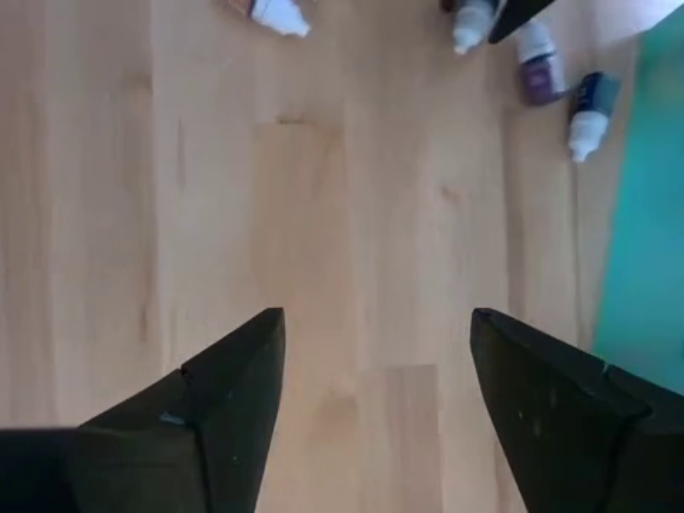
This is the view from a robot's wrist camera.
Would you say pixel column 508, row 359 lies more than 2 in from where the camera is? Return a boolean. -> true
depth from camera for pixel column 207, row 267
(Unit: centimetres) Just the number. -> 21.5
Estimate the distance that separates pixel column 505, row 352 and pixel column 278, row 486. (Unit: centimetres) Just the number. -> 16.7
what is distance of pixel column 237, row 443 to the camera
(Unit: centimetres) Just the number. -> 7.3
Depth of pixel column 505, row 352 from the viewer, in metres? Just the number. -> 0.095
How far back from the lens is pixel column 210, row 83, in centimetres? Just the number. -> 21.6
